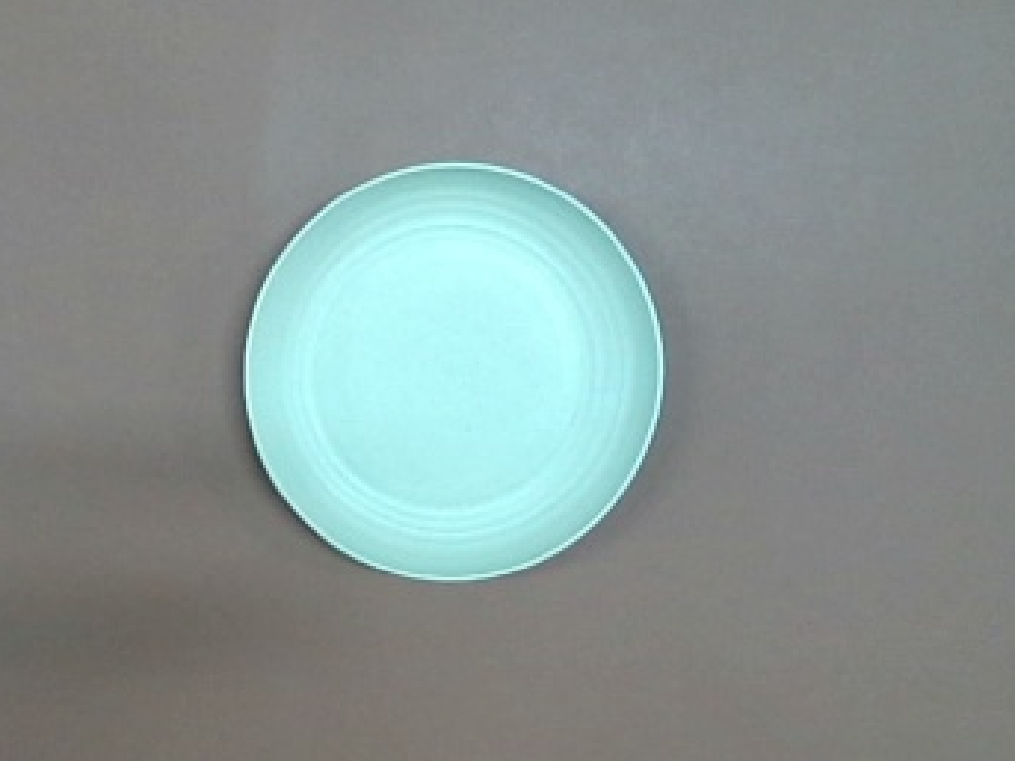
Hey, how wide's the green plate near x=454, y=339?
22.1cm.
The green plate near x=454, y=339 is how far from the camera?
62.4cm.
